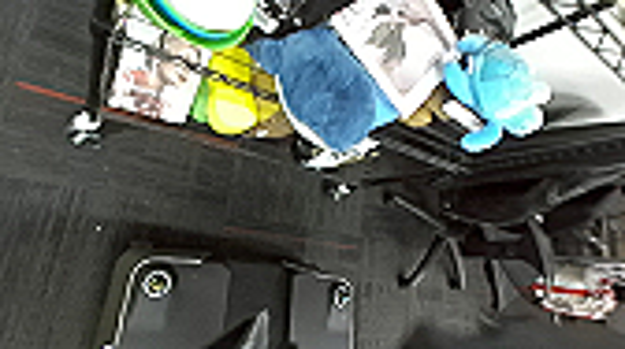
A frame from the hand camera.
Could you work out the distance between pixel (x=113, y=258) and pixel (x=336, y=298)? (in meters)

About 0.642 meters

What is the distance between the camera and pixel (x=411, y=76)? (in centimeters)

About 63.8 centimeters

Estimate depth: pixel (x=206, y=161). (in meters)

About 1.103 meters

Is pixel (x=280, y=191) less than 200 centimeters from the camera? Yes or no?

Yes

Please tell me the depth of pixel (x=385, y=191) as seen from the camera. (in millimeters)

About 1591 millimeters

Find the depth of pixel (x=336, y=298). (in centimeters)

About 100.2 centimeters

